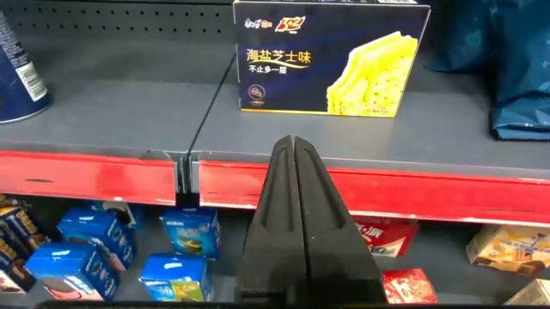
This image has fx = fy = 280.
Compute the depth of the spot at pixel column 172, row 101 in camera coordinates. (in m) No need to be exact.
0.32 m
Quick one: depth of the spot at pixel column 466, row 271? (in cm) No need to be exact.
58 cm
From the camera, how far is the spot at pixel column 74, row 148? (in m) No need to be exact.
0.25 m
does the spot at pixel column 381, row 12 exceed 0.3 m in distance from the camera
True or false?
false
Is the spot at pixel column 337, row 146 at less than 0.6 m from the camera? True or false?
true
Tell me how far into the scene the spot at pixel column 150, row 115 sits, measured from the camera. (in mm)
295 mm
